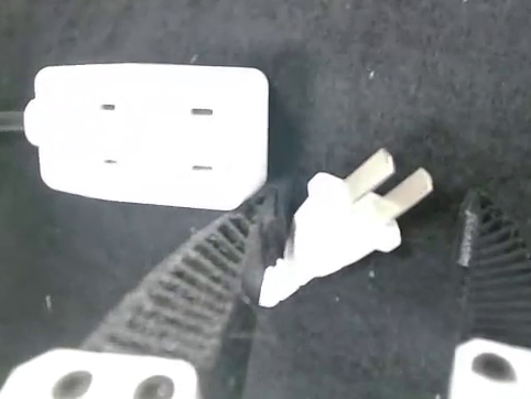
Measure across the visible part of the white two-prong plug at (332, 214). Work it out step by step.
Real size ≈ 2.2 cm
Endpoints: (314, 176), (355, 261)
Apparent size = sqrt((355 - 314)^2 + (261 - 176)^2) = 94 px
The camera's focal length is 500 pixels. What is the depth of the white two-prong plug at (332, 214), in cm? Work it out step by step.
Depth = focal length * real size / apparent size = 500 * 2.2 / 94 = 11.7 cm
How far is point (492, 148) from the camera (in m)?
0.113
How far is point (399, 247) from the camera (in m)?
0.120
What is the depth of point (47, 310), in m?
0.138
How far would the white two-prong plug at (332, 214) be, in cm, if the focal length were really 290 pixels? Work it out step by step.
Depth = focal length * real size / apparent size = 290 * 2.2 / 94 = 6.8 cm
